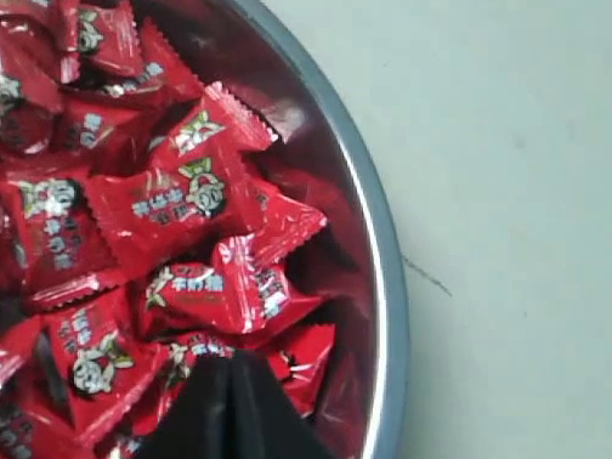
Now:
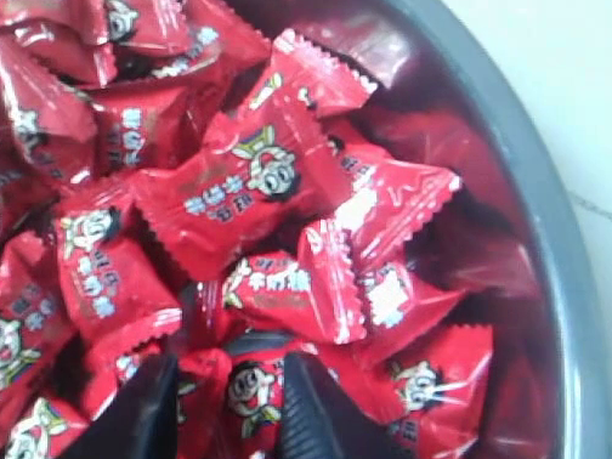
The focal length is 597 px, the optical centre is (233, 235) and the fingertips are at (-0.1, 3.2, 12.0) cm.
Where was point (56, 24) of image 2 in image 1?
[38, 25]
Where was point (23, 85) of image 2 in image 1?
[10, 59]
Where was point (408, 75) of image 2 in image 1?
[301, 137]
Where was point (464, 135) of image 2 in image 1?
[334, 189]
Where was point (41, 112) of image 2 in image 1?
[24, 83]
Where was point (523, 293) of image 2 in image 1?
[358, 302]
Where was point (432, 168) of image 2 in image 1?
[309, 207]
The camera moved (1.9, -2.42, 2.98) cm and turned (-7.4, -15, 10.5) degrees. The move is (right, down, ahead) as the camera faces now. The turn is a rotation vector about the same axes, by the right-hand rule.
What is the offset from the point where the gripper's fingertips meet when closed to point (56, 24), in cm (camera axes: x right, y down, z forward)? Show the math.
In image 1: (38, 25)
Lens distortion: small
Corrected for the turn = (38, 25) rotated by (7.4, 15, -10.5) degrees = (154, -25)
Disparity in x = 154 - 56 = 98 px
Pixels from centre = 154 - 233 = -79 px
Depth = (focal length * move right - pixels from centre * move ahead) / disparity = (597 * 1.9 - (-79) * 2.98) / 98 = (1134.3 - (-235.42)) / 98 = 1369.72 / 98 = 14.0 cm
Right of the camera = (x - centre x) * depth / focal length = (56 - 233) * 14.0 / 597 = -4.2 cm
Down from the camera = (y - centre y) * depth / focal length = (24 - 235) * 14.0 / 597 = -4.9 cm
From the fingertips = (right, down, depth) - fingertips = (-4.2, -4.9, 14.0) - (-0.1, 3.2, 12.0) = (-4.1, -8.1, 2.0) cm
Between the fingers? no
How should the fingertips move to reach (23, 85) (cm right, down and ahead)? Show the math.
In image 1: (10, 59)
Lens distortion: small
Corrected for the turn = (10, 59) rotated by (7.4, 15, -10.5) degrees = (136, 16)
Disparity in x = 136 - 23 = 113 px
Pixels from centre = 136 - 233 = -97 px
Depth = (focal length * move right - pixels from centre * move ahead) / disparity = (597 * 1.9 - (-97) * 2.98) / 113 = (1134.3 - (-289.06)) / 113 = 1423.36 / 113 = 12.6 cm
Right of the camera = (x - centre x) * depth / focal length = (23 - 233) * 12.6 / 597 = -4.4 cm
Down from the camera = (y - centre y) * depth / focal length = (85 - 235) * 12.6 / 597 = -3.2 cm
From the fingertips = (right, down, depth) - fingertips = (-4.4, -3.2, 12.6) - (-0.1, 3.2, 12.0) = (-4.3, -6.4, 0.6) cm
Between the fingers? no
